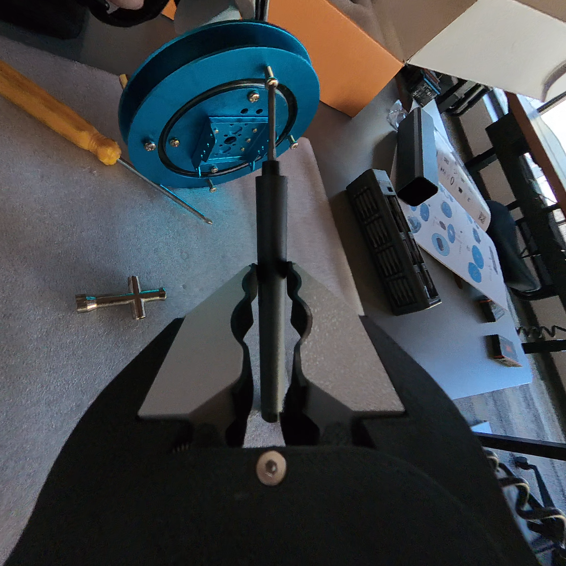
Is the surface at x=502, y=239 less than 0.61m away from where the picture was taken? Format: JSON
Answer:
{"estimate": false}
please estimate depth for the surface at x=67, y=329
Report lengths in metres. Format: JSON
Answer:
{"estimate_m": 0.135}
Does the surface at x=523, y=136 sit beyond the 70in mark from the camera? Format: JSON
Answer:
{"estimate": false}
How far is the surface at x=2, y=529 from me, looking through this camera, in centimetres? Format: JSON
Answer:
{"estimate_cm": 10.1}
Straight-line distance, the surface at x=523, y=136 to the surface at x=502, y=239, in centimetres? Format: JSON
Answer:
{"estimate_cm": 49.3}
